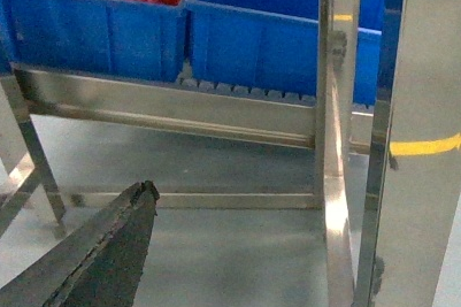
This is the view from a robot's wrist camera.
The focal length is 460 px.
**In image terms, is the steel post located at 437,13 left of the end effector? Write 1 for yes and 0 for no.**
0

